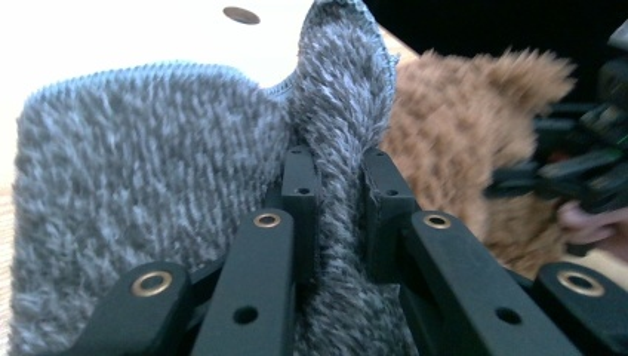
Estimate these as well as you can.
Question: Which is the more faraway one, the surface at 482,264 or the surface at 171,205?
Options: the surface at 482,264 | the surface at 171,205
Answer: the surface at 171,205

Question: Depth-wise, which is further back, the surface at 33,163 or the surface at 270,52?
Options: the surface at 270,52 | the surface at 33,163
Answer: the surface at 270,52

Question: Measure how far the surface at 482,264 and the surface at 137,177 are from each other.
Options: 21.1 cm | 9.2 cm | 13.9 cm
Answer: 9.2 cm

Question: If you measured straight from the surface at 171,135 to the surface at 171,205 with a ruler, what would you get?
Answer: 2.1 cm

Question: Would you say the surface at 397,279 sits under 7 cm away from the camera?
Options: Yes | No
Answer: No

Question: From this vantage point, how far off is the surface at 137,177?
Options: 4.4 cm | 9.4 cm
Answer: 9.4 cm

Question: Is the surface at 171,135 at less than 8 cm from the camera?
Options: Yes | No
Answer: No

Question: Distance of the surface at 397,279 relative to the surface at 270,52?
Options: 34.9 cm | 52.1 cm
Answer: 34.9 cm

